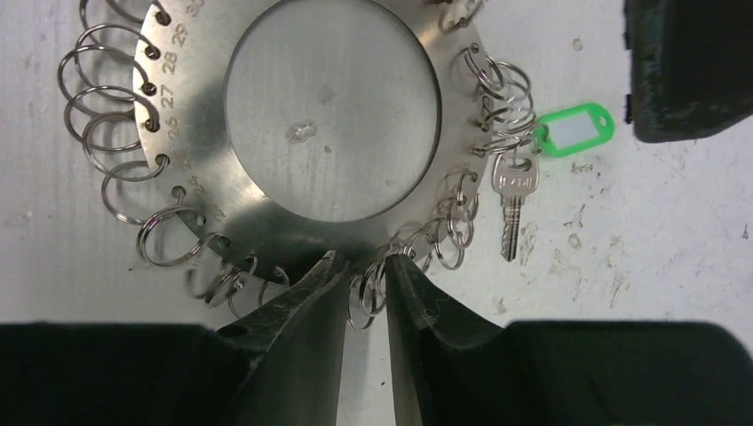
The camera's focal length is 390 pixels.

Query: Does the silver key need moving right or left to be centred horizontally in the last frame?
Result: left
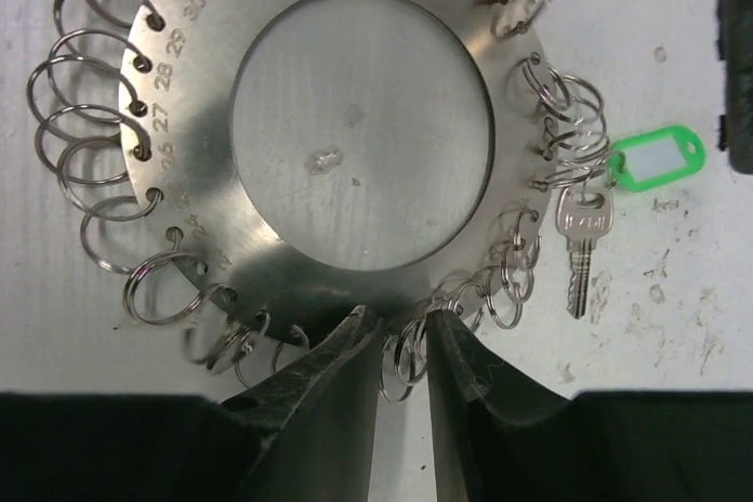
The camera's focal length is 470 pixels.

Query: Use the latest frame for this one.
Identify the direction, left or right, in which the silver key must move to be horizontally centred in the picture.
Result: left
